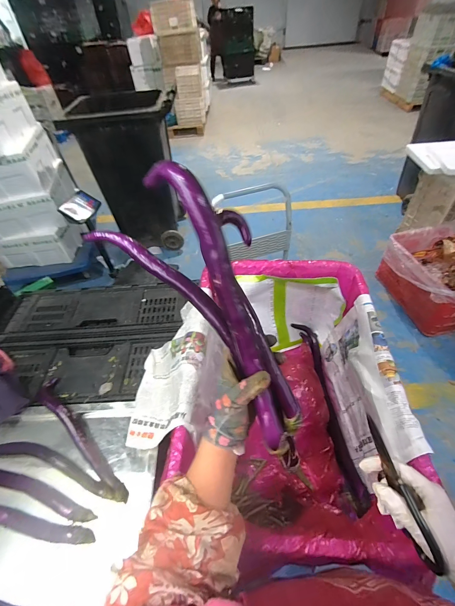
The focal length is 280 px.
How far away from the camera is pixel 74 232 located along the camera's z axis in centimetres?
195.3

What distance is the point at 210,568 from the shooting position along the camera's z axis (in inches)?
12.21

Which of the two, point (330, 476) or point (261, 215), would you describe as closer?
point (330, 476)

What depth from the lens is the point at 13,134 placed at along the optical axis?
1569 mm

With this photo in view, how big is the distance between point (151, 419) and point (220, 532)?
0.32 meters

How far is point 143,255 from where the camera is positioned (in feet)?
1.20

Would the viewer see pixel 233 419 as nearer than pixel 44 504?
Yes

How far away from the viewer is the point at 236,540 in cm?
33.6

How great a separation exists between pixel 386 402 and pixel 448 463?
1.11 meters

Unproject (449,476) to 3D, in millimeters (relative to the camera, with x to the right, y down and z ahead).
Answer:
(968, 755, 1219)

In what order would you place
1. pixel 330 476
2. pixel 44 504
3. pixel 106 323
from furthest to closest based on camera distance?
pixel 106 323 → pixel 330 476 → pixel 44 504

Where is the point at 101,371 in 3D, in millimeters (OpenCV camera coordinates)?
(-320, 175, 712)

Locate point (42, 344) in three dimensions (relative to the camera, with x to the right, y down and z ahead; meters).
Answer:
(-0.513, 0.115, 0.775)

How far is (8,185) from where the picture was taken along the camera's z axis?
1565 mm

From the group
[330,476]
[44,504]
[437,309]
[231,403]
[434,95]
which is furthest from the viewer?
[434,95]

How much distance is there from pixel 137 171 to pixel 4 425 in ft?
5.71

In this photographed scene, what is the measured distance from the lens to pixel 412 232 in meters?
1.76

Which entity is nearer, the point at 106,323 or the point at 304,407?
the point at 304,407

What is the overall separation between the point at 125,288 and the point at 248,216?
1811mm

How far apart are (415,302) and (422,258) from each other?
1.004 feet

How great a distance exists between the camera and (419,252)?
175.0 centimetres

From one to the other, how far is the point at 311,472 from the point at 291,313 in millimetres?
436

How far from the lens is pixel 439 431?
131.1 cm
